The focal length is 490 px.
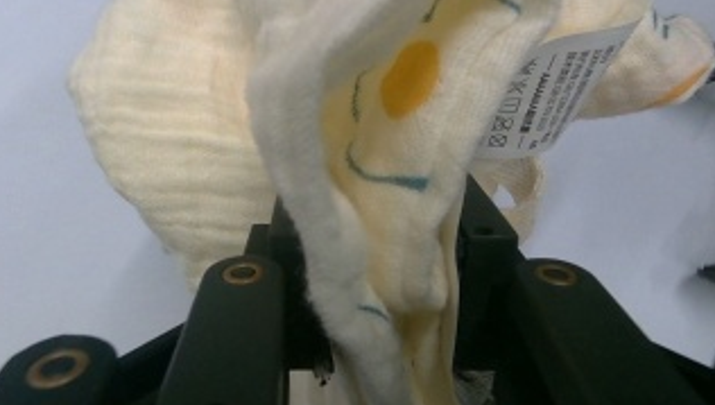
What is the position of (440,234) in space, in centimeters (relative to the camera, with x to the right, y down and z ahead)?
(1.4, 0.5, 8.3)

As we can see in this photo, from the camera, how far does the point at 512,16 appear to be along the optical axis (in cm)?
7.9

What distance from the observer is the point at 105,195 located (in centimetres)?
20.2

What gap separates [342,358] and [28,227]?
6.85 inches

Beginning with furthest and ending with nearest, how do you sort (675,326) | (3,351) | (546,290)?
(675,326) > (3,351) > (546,290)

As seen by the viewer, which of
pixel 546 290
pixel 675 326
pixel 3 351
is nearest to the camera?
pixel 546 290

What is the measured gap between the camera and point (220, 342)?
62mm

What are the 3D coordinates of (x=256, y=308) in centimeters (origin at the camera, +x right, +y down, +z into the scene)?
(-1.4, 1.5, 6.9)

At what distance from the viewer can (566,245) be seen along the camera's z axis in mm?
226

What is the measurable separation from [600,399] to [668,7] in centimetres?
28.2

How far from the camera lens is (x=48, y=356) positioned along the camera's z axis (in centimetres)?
5.9

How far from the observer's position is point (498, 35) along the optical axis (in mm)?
78

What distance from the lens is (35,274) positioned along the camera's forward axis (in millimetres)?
191

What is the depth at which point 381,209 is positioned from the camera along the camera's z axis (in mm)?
81

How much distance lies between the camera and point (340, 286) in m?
0.077

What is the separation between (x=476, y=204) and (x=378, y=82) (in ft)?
0.098

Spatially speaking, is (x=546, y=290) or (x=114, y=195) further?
(x=114, y=195)

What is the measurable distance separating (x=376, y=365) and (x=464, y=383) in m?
0.020

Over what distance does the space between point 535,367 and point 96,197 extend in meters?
0.191

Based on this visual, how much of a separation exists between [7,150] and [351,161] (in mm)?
189

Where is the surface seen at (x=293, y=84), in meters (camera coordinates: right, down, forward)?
(-0.009, -0.017, 0.071)

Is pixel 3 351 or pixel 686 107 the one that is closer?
pixel 3 351

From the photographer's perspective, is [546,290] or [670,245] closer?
[546,290]
